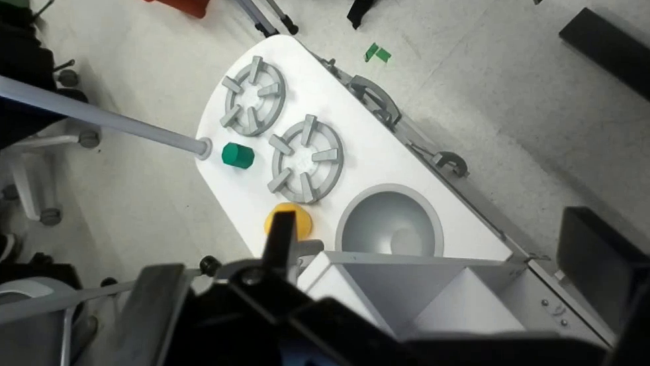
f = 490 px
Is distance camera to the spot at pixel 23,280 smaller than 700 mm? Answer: no
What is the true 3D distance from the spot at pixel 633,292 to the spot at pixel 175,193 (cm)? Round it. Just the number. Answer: 163
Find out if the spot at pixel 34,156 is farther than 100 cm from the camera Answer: yes
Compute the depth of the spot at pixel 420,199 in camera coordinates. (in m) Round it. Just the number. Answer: 0.64
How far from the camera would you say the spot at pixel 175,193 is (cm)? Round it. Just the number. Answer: 164
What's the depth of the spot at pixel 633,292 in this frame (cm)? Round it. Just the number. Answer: 12
